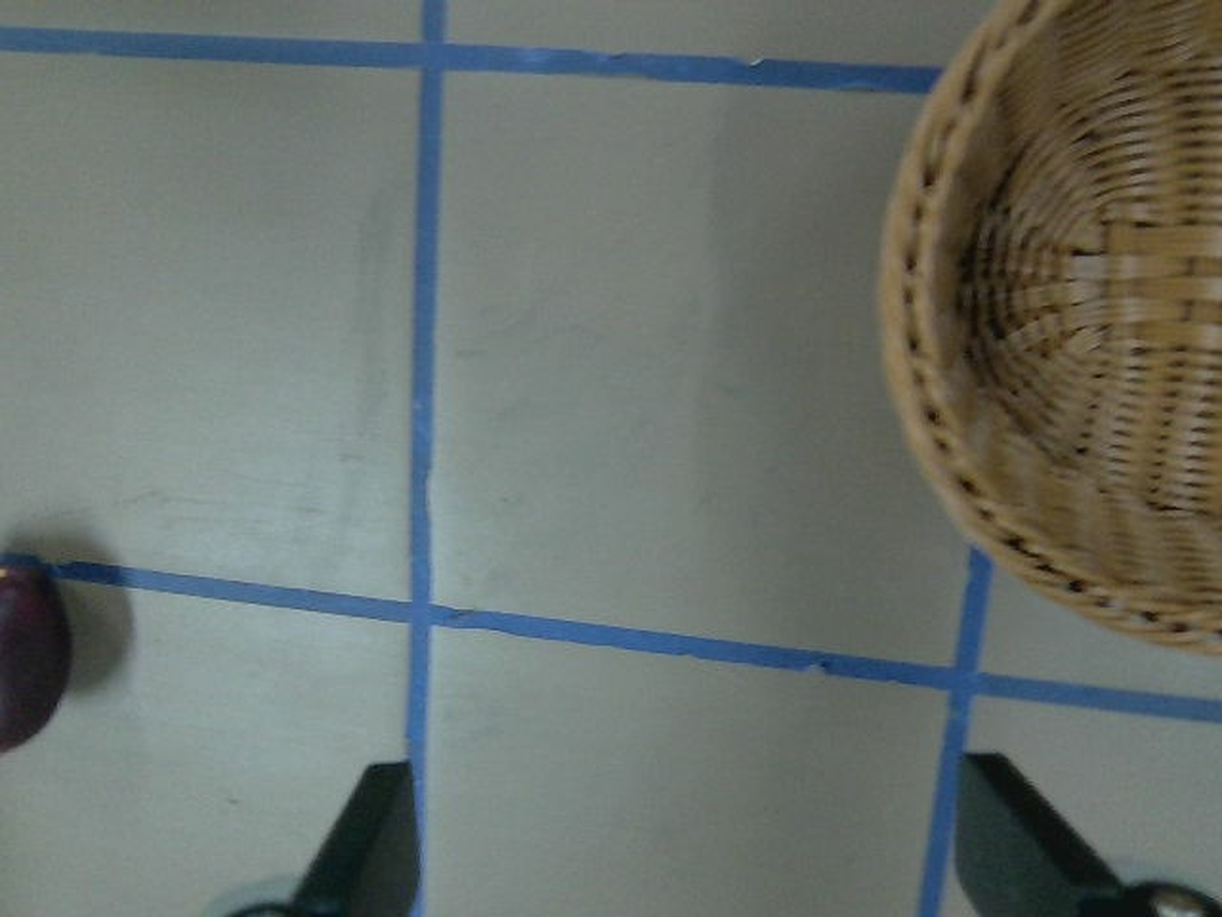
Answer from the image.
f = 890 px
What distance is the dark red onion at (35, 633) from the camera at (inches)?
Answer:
16.0
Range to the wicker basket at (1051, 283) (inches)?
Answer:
13.0
